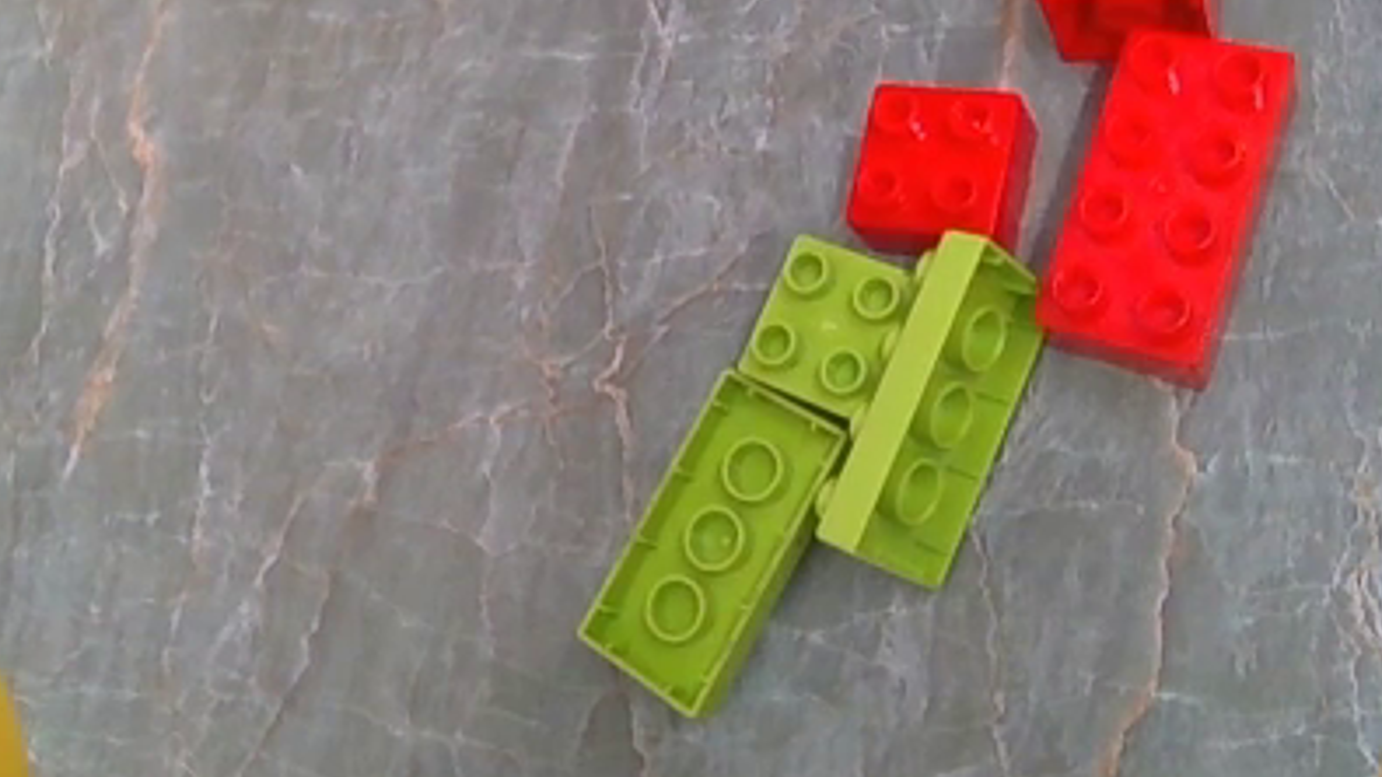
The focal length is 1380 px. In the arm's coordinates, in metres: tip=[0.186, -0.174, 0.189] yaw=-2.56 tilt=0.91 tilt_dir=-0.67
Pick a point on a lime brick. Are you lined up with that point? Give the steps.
Lime brick: pixel (928, 439)
Spot straight below the gripper: (1100, 768)
Error right in the picture ≈ -0.022 m
Error up in the picture ≈ 0.059 m
Picture right, in the arm's axes = (cos(yaw), sin(yaw)) = (cos(-2.56), sin(-2.56)) = (-0.836, -0.549)
Picture up, in the arm's axes = (-sin(yaw), cos(yaw)) = (0.549, -0.836)
Move = error right × picture right + error up × picture up = -0.022 × (-0.836, -0.549) + 0.059 × (0.549, -0.836) = (0.051, -0.037) m
New position = tip + move = (0.186, -0.174) + (0.051, -0.037) = (0.237, -0.211) m
Length of the move = √(0.051² + (-0.037)²) = 0.063 m
Lined up (within 0.02 m)? 0.063 ≥ 0.02, so no
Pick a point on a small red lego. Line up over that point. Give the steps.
Small red lego: pixel (1170, 187)
Spot straight below the gripper: (1100, 768)
Error right in the picture ≈ 0.028 m
Error up in the picture ≈ 0.101 m
Picture right, in the arm's axes = (cos(yaw), sin(yaw)) = (cos(-2.56), sin(-2.56)) = (-0.836, -0.549)
Picture up, in the arm's axes = (-sin(yaw), cos(yaw)) = (0.549, -0.836)
Move = error right × picture right + error up × picture up = 0.028 × (-0.836, -0.549) + 0.101 × (0.549, -0.836) = (0.032, -0.100) m
New position = tip + move = (0.186, -0.174) + (0.032, -0.100) = (0.218, -0.274) m
Length of the move = √(0.032² + (-0.100)²) = 0.105 m
Already lined up (within 0.02 m)? 0.105 ≥ 0.02, so no
